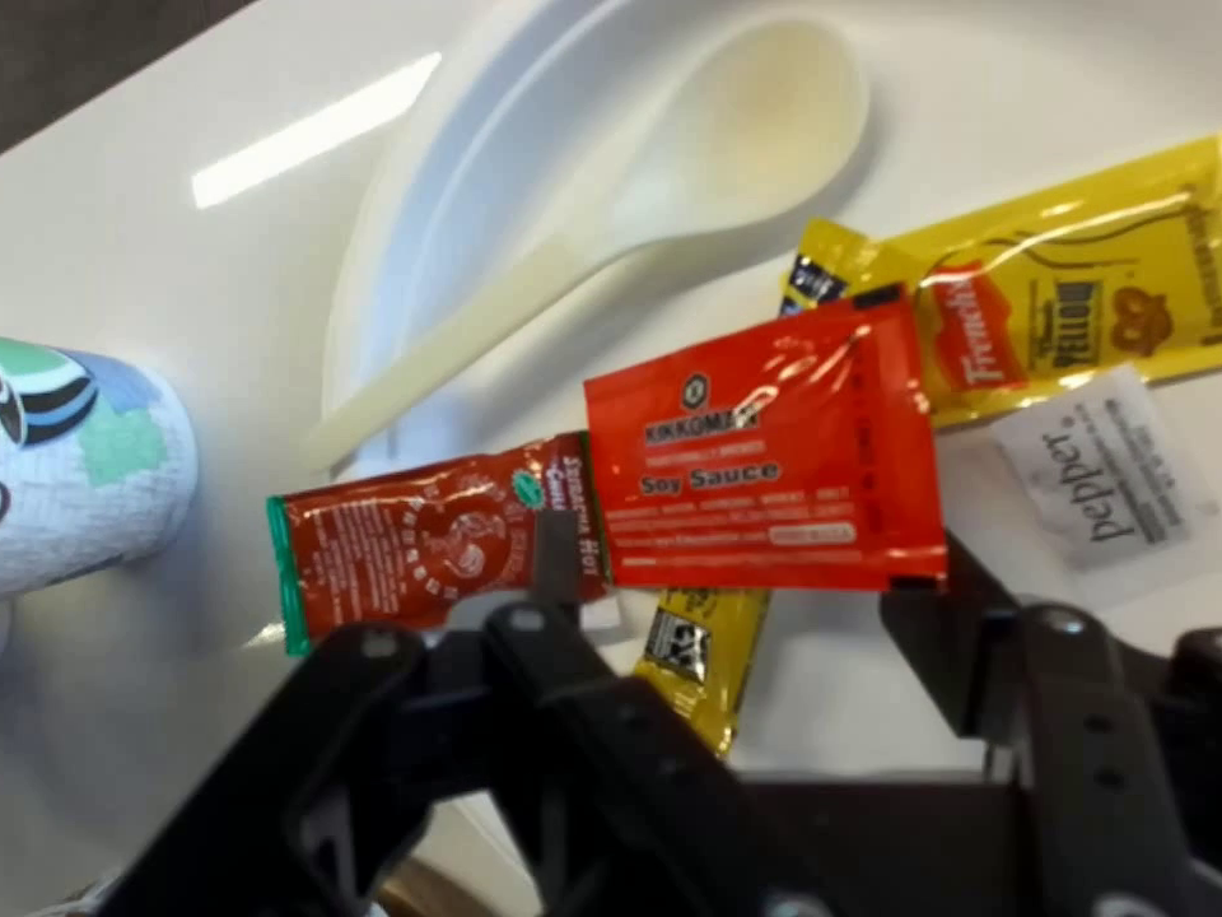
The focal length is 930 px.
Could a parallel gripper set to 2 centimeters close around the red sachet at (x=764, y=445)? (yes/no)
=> no
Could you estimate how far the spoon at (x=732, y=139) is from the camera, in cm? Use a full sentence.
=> The estimated depth of the spoon at (x=732, y=139) from the camera is 18.7 centimeters.
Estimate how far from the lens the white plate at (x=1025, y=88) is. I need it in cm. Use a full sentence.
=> The range from the camera to the white plate at (x=1025, y=88) is 16.7 centimeters.
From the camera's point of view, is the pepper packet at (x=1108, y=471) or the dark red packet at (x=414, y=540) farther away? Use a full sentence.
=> Of the pair the dark red packet at (x=414, y=540) and the pepper packet at (x=1108, y=471), the one farther out is the dark red packet.
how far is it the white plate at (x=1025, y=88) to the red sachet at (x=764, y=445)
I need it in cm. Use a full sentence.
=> Measured in 3D, the distance from the white plate at (x=1025, y=88) to the red sachet at (x=764, y=445) is 7.9 centimeters.
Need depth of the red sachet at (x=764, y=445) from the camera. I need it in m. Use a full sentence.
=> The depth of the red sachet at (x=764, y=445) is 0.168 meters.
